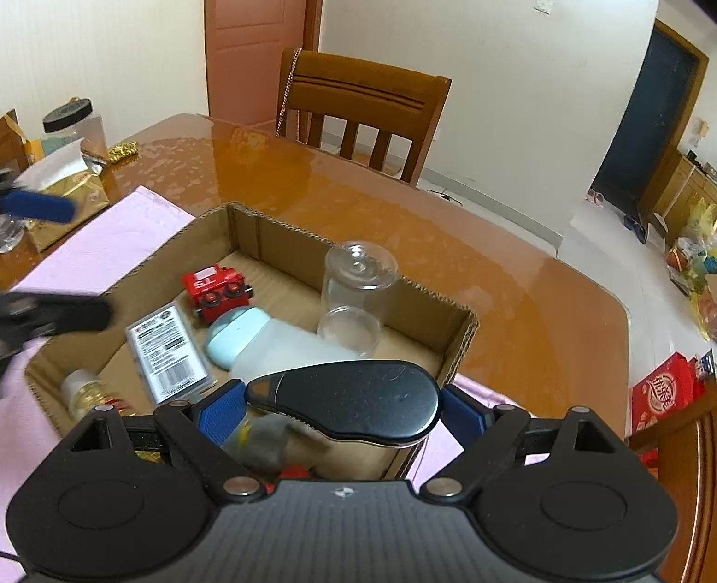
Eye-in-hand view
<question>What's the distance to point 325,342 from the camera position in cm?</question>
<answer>24.1</answer>
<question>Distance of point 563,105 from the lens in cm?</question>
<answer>135.1</answer>
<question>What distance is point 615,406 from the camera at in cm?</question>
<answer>29.2</answer>
